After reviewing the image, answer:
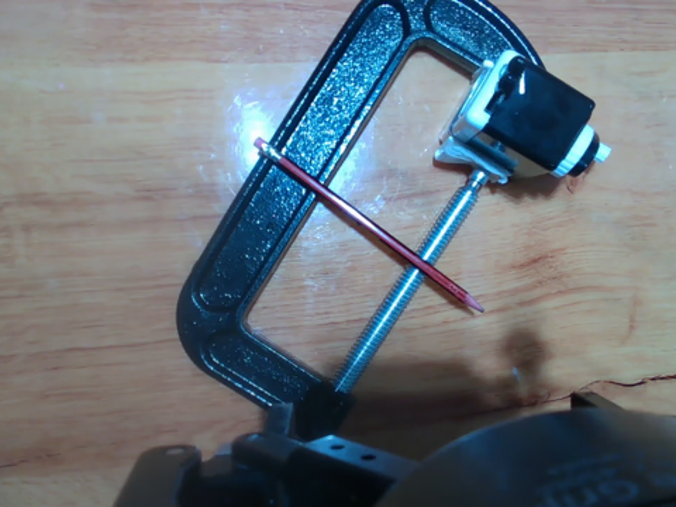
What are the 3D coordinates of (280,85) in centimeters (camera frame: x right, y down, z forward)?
(-3.8, -11.1, 42.1)

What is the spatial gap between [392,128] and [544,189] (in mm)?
109

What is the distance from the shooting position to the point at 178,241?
0.421 meters

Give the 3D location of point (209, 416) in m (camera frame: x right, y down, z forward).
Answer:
(-0.086, 0.109, 0.424)

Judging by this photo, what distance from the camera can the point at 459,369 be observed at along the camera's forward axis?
42.9 centimetres

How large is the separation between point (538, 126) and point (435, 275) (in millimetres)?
107

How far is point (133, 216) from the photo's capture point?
0.420 m

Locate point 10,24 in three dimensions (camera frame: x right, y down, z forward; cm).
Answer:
(-21.5, -15.1, 41.5)

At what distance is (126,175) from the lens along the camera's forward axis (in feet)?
1.375

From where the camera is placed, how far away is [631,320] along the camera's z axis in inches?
17.02

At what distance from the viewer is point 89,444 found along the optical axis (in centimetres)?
42.2

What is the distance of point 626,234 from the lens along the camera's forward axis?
431mm

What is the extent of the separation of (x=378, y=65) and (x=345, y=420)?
23.4 cm

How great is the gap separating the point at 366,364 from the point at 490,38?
221mm

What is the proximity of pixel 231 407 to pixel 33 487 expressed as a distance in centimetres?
14.3

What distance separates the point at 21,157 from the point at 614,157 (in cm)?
39.2

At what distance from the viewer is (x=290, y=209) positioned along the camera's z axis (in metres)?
0.413

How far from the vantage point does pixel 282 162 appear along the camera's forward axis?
1.329ft
